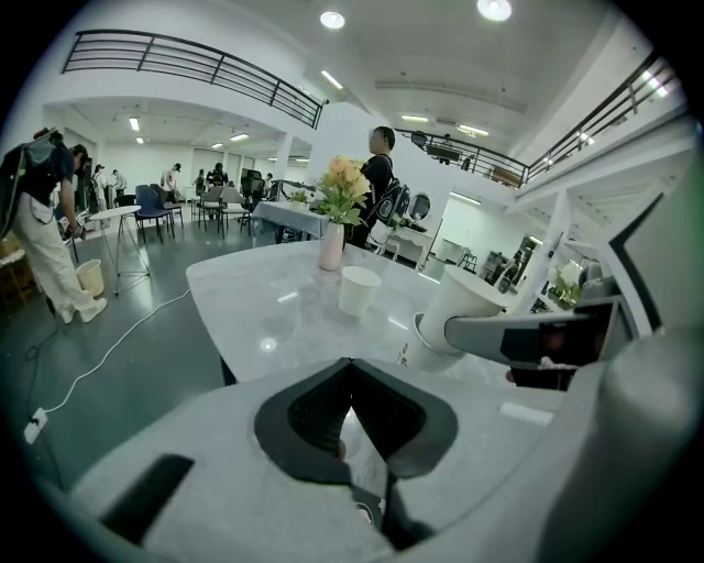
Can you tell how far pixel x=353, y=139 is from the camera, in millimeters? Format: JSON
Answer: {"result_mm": 3276}
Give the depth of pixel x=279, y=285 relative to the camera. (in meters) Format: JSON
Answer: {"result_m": 0.327}
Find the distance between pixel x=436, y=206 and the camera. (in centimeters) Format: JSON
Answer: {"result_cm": 310.1}
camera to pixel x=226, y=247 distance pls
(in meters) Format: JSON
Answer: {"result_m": 2.059}
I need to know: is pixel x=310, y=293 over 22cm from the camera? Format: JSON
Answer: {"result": true}
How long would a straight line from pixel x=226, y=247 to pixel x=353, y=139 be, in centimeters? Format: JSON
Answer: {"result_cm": 362.0}
